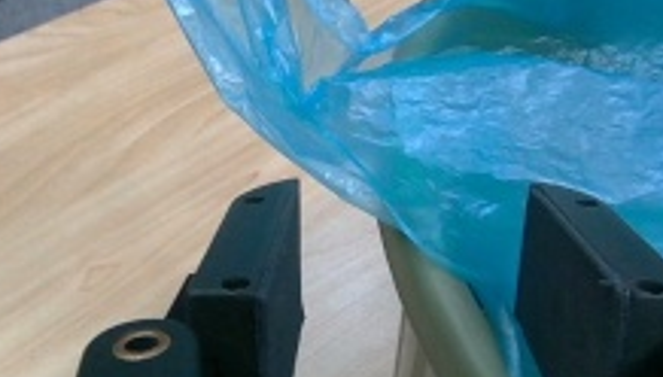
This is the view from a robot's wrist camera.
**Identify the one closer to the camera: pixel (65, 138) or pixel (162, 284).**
pixel (162, 284)

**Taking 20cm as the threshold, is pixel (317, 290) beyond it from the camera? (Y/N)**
Y

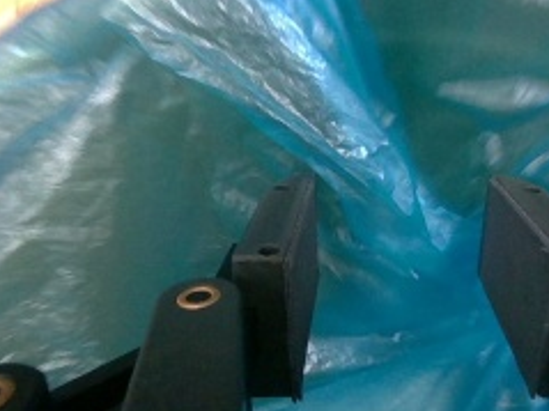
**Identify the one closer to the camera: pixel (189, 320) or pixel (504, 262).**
pixel (189, 320)

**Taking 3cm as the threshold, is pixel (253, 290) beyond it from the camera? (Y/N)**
Y

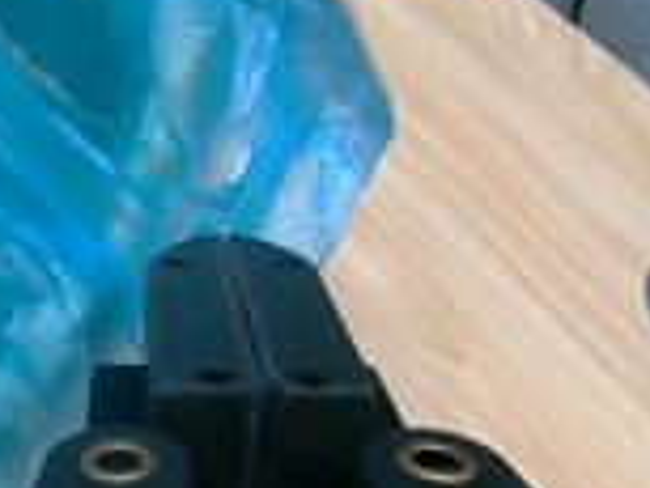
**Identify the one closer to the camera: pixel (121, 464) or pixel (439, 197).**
pixel (121, 464)

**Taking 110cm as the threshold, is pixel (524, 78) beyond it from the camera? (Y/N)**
N

